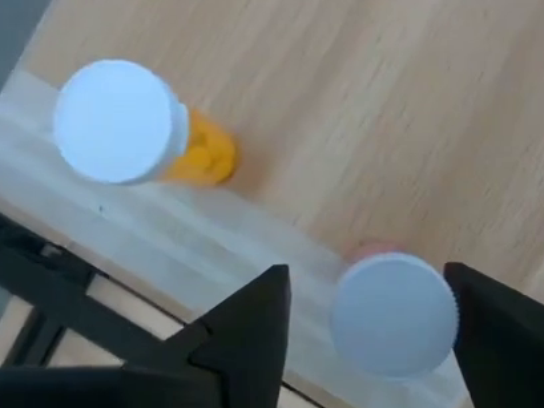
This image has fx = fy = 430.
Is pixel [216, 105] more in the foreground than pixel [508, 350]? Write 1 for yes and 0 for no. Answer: 0
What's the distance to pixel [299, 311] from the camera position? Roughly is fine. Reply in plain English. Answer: That's 149 mm.
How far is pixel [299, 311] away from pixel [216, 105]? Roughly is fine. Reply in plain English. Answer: I'd say 77 mm.
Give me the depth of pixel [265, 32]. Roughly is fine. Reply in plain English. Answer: Its depth is about 150 mm.
